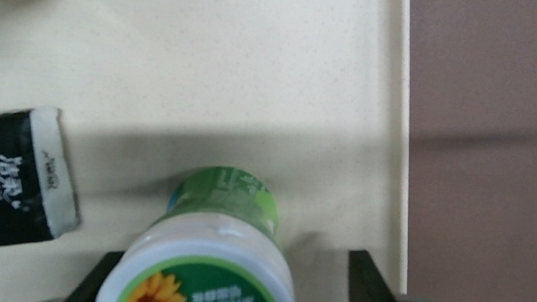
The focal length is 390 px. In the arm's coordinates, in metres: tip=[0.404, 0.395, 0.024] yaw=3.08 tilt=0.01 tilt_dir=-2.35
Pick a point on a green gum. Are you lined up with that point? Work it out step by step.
Green gum: pixel (204, 283)
Where the gripper would land: (241, 256)
Offset right in the picture: about -0.006 m
Offset up in the picture: about 0.018 m, ignoring height (the point only appears below the landing spot because of the viewpoint)
Picture right, in the arm's axes = (cos(yaw), sin(yaw)) = (cos(3.08), sin(3.08)) = (-0.998, 0.062)
Picture up, in the arm's axes = (-sin(yaw), cos(yaw)) = (-0.062, -0.998)
Move = offset right * picture right + offset up * picture up = -0.006 * (-0.998, 0.062) + 0.018 * (-0.062, -0.998) = (0.005, -0.018) m
New position = tip + move = (0.404, 0.395) + (0.005, -0.018) = (0.409, 0.377) m
Distance to move = sqrt(0.005^2 + (-0.018)^2) = 0.019 m
Lined up (within 0.02 m)? 0.019 < 0.02, so yes
